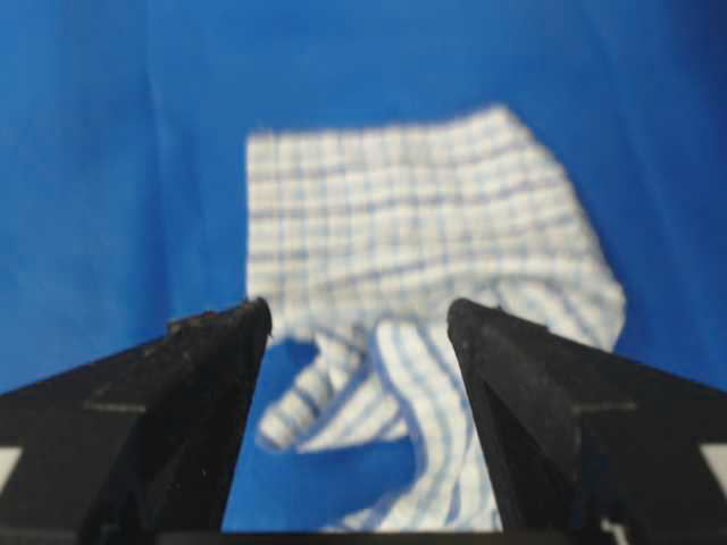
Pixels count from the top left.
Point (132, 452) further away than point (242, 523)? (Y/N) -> N
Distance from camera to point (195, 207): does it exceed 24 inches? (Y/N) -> N
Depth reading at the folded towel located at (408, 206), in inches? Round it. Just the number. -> 15
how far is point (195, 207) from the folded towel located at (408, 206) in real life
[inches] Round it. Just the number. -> 4
